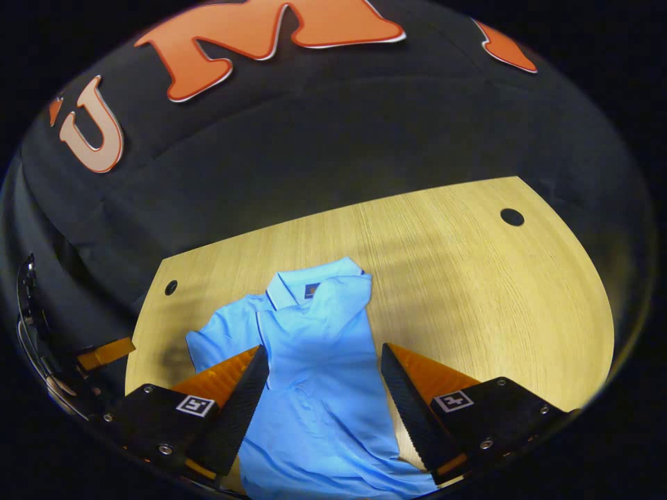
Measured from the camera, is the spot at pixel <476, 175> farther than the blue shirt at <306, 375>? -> yes
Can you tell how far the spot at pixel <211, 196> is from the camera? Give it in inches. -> around 16.4 inches
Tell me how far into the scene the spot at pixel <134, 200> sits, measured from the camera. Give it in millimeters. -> around 354 millimeters
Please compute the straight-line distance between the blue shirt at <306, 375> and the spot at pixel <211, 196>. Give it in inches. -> around 16.9 inches
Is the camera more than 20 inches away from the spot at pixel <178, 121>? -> no
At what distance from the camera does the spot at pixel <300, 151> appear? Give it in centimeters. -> around 35.1 centimeters
